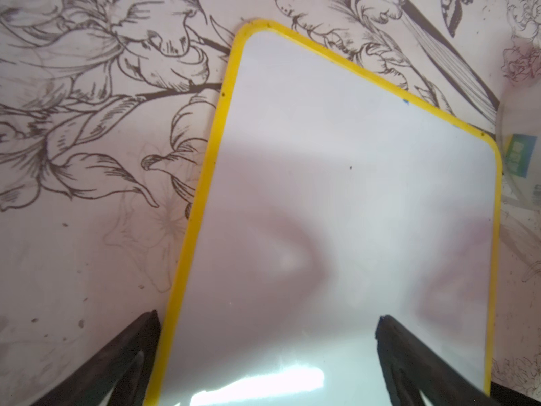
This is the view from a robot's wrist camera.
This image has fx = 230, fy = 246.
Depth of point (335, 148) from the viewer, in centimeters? approx. 12.9 centimeters
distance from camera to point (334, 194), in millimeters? approx. 128 millimeters
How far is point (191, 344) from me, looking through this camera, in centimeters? approx. 10.1 centimeters
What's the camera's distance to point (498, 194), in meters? approx. 0.179 meters
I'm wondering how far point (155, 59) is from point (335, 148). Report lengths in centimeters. approx. 9.8 centimeters
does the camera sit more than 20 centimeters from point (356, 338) no
